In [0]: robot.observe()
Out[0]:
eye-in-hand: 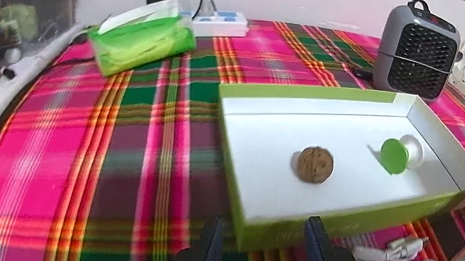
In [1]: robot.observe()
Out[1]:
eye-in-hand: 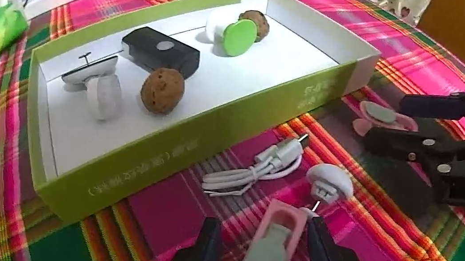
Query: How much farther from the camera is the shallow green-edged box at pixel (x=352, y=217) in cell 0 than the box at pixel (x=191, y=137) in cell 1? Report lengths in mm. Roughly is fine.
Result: 33
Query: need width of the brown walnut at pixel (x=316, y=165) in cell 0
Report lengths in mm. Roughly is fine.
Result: 28
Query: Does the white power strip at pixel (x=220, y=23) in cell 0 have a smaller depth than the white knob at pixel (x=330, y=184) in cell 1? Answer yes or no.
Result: No.
